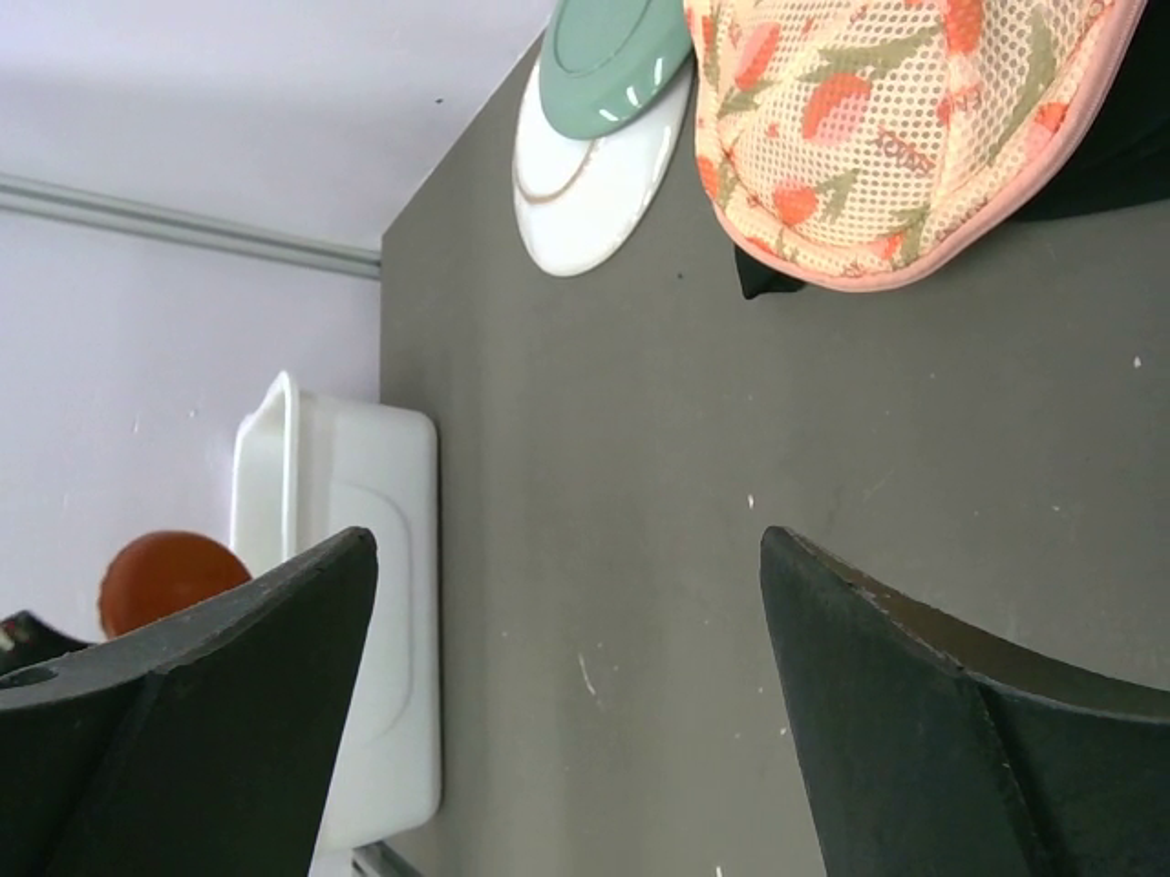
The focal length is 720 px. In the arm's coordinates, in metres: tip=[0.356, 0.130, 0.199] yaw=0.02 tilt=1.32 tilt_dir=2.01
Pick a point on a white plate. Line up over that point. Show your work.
White plate: at (582, 192)
Spot straight below the gripper: (1016, 566)
Gap right in the image ≈ -0.231 m
Gap up in the image ≈ 0.250 m
Image right, in the arm's axes = (cos(yaw), sin(yaw)) = (cos(0.02), sin(0.02)) = (1.000, 0.020)
Image up, in the arm's axes = (-sin(yaw), cos(yaw)) = (-0.020, 1.000)
Move = gap right × image right + gap up × image up = -0.231 × (1.000, 0.020) + 0.250 × (-0.020, 1.000) = (-0.236, 0.245) m
Goal = tip + move = (0.356, 0.130) + (-0.236, 0.245) = (0.120, 0.375) m
Length of the move = √((-0.236)² + 0.245²) = 0.340 m
Lined up to begin with (within 0.02 m)? 0.340 ≥ 0.02, so no
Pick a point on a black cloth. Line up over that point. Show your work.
Black cloth: at (1119, 169)
Spot straight below the gripper: (1016, 566)
Gap right in the image ≈ 0.053 m
Gap up in the image ≈ 0.117 m
Image right, in the arm's axes = (cos(yaw), sin(yaw)) = (cos(0.02), sin(0.02)) = (1.000, 0.020)
Image up, in the arm's axes = (-sin(yaw), cos(yaw)) = (-0.020, 1.000)
Move = gap right × image right + gap up × image up = 0.053 × (1.000, 0.020) + 0.117 × (-0.020, 1.000) = (0.051, 0.118) m
Goal = tip + move = (0.356, 0.130) + (0.051, 0.118) = (0.407, 0.248) m
Length of the move = √(0.051² + 0.118²) = 0.129 m
Lined up to begin with (within 0.02 m)? 0.129 ≥ 0.02, so no
